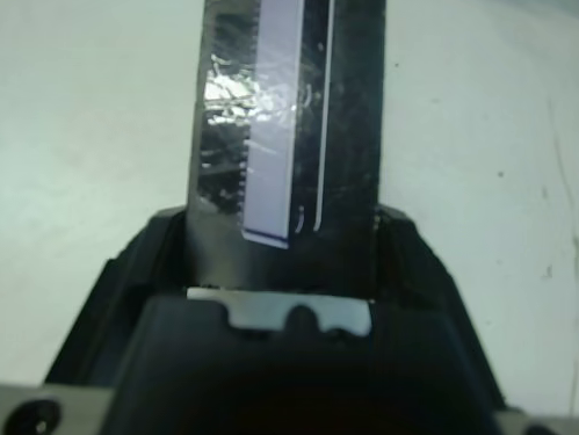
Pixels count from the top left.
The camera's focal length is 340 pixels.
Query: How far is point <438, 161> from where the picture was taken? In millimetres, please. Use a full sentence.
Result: Point <438, 161> sits 199 millimetres from the camera.
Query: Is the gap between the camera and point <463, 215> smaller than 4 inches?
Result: No.
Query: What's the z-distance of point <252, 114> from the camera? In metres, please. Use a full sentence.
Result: Seen from the camera, point <252, 114> lies at a depth of 0.109 metres.
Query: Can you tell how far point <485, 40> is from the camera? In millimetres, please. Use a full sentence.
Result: The z-distance from the camera to point <485, 40> is 246 millimetres.
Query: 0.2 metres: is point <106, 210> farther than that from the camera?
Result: No.
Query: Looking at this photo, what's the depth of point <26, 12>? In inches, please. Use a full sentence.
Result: The camera sees point <26, 12> at a depth of 6.2 inches.
